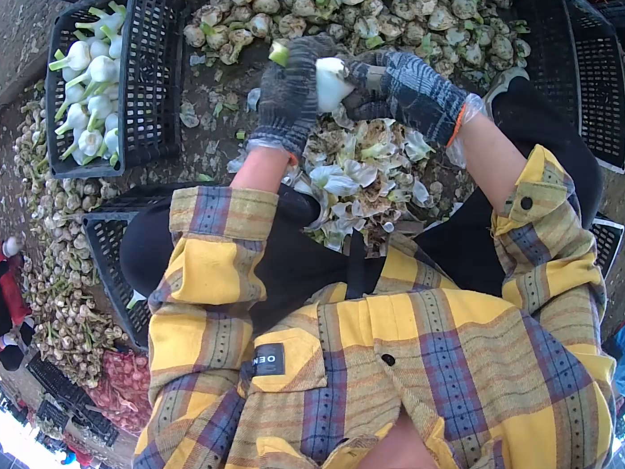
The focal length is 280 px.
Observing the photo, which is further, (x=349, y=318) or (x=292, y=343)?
(x=349, y=318)

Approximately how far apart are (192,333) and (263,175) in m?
0.162

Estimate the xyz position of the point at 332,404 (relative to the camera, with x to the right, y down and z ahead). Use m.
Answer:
(0.018, 0.131, 0.183)

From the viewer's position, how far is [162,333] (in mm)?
215

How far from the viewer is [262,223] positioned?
0.871 ft

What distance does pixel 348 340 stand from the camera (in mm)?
230

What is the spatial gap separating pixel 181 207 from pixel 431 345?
0.905 feet

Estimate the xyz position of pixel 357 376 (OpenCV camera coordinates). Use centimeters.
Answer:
(3.8, 11.6, 20.1)

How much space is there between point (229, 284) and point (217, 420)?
0.121 m

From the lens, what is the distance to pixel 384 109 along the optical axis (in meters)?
0.272

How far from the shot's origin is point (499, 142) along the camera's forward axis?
0.643 ft

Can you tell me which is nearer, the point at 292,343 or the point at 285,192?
the point at 292,343

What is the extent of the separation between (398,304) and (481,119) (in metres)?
0.195

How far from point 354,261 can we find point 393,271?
61mm

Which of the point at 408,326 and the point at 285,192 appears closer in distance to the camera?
the point at 408,326

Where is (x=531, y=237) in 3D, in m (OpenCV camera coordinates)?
(0.213, 0.004, 0.203)

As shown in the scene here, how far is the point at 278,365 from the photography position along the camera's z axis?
0.206 meters

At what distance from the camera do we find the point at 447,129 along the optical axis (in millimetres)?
216

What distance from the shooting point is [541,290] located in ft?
0.584

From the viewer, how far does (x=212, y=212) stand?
24.7cm

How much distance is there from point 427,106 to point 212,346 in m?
0.278
